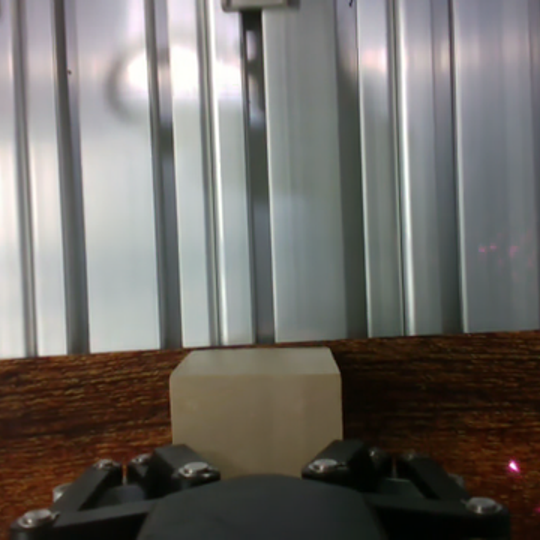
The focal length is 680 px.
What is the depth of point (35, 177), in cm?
29.3
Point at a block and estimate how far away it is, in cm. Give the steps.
Location: (257, 396)
Edge pixels: (172, 414), (341, 411)
Size in the image = √((341 − 172)² + (414 − 411)²) = 169 px
Physical size ≈ 4.8 cm
Distance = focal length × physical size ÷ size in the image = 680 × 4.8 ÷ 169 = 19.3 cm
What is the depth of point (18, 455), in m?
0.29
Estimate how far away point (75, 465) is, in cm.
29.0
